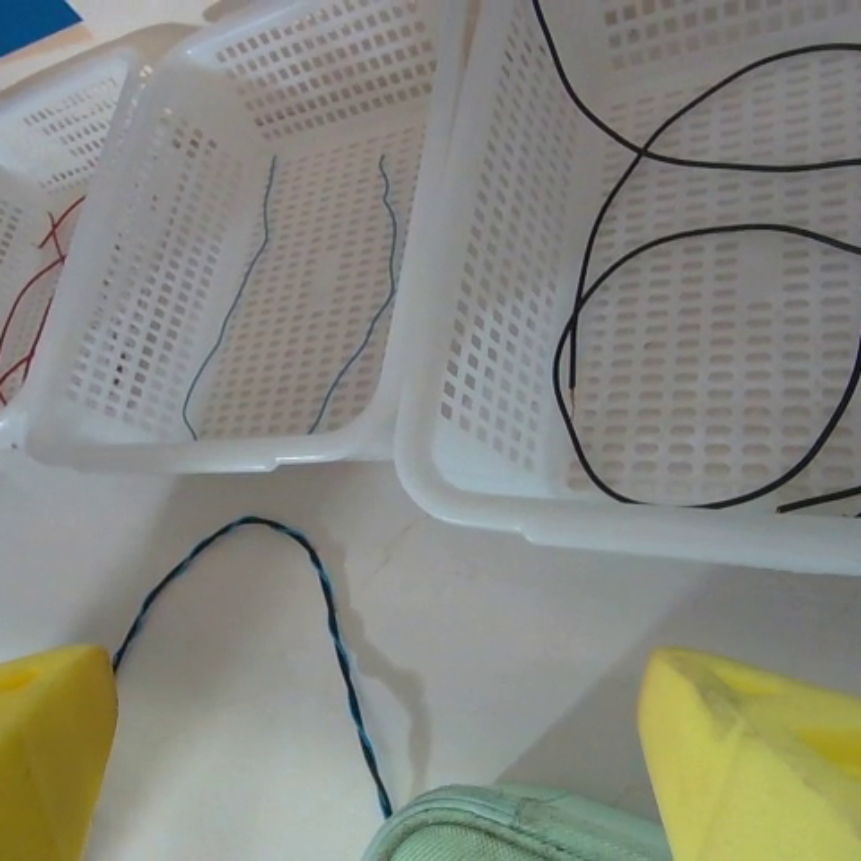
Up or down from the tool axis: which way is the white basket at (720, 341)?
down
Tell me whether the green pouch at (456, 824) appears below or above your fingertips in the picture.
below
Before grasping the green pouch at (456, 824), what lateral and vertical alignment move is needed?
0.029 m right, 0.162 m down
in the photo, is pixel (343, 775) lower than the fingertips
yes
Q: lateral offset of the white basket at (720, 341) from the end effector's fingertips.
0.171 m right
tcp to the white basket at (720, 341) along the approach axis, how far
0.263 m
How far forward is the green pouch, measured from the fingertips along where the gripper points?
0.089 m
